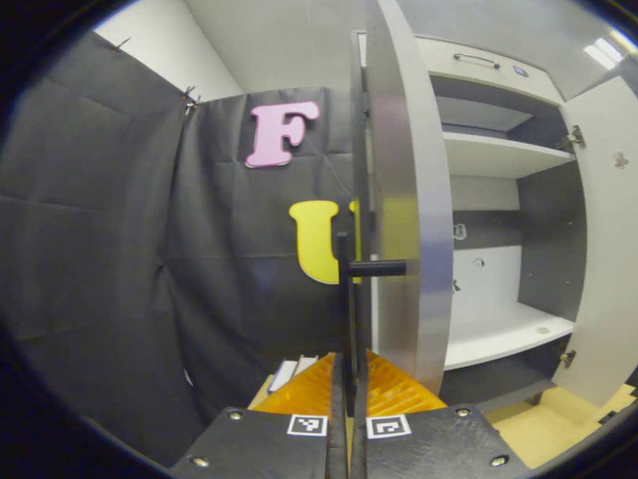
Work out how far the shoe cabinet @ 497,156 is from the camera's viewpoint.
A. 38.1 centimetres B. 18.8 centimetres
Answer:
A
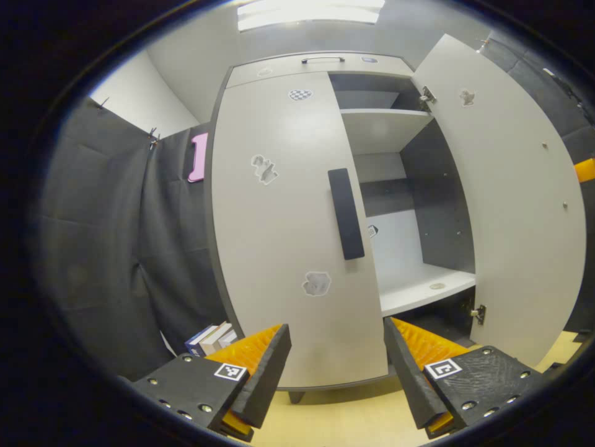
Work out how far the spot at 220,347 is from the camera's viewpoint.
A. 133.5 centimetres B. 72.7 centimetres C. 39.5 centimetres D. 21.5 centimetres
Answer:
C
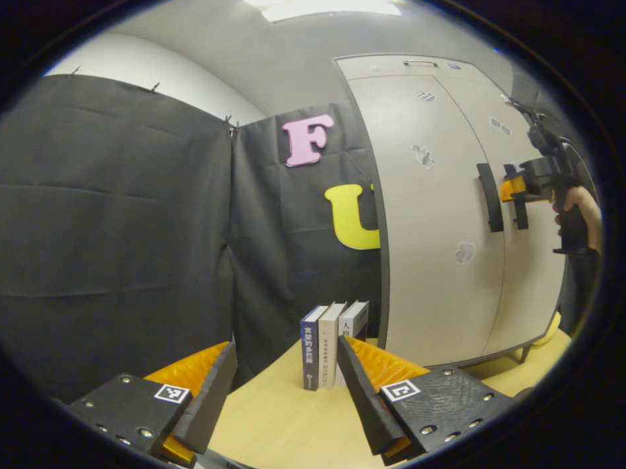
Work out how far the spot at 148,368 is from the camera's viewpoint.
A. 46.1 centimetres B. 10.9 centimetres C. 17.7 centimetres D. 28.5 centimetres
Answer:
A
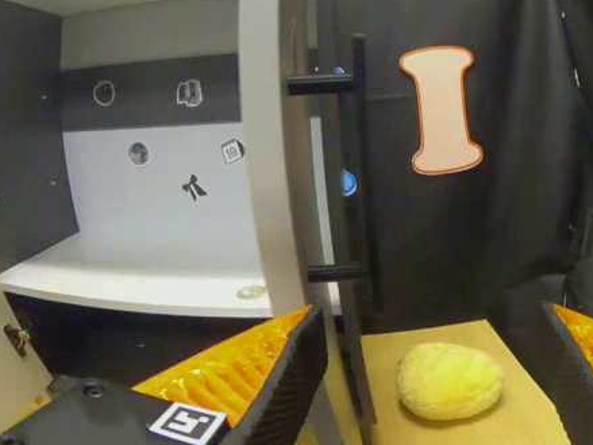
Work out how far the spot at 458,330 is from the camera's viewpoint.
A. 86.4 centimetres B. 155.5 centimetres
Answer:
A
